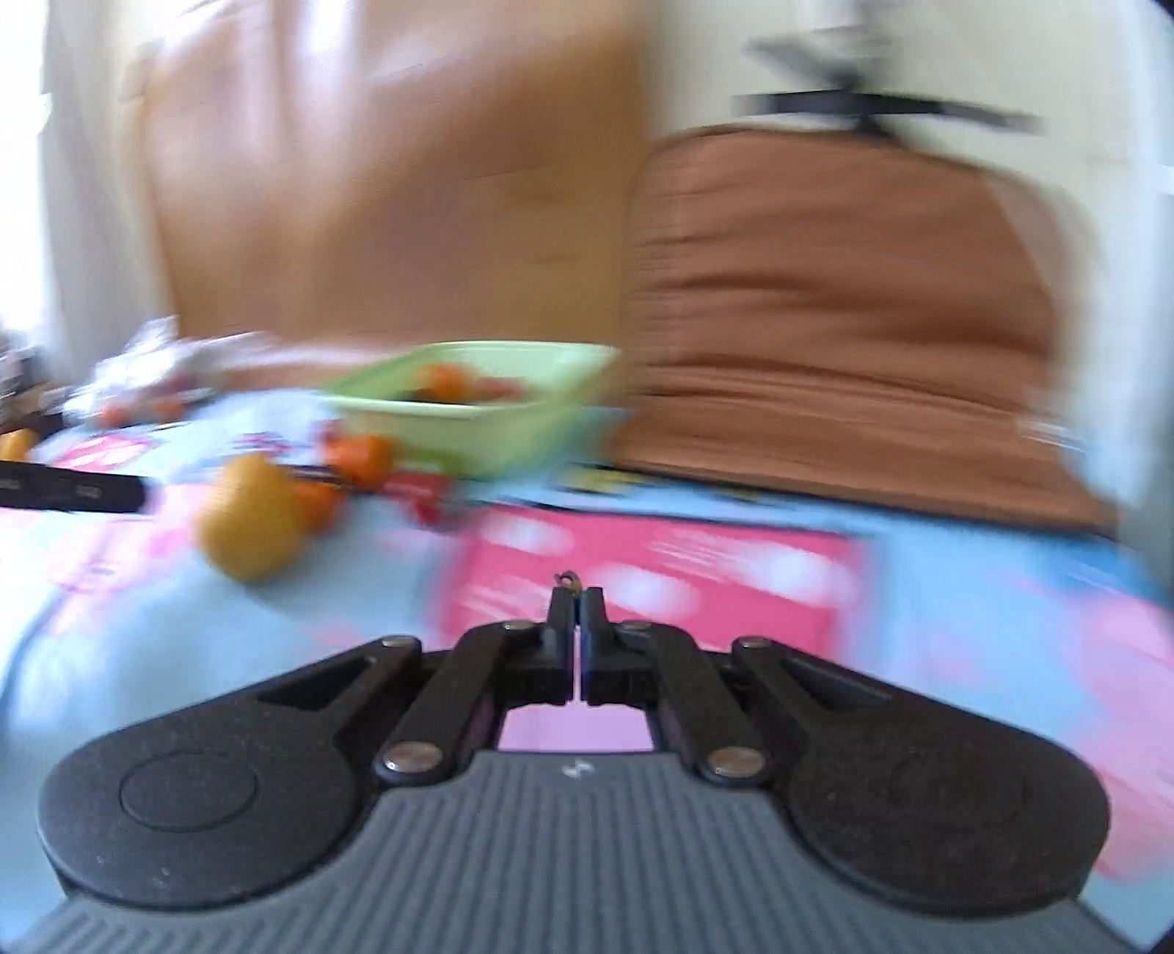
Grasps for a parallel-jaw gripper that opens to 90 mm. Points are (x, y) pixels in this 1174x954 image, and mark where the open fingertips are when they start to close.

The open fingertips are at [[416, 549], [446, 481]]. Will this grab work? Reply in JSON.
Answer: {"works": false, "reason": "blocked"}

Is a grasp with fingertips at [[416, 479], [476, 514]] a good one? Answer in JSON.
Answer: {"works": false, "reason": "slips"}

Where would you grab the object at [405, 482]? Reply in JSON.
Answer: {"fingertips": [[369, 511], [473, 510]]}

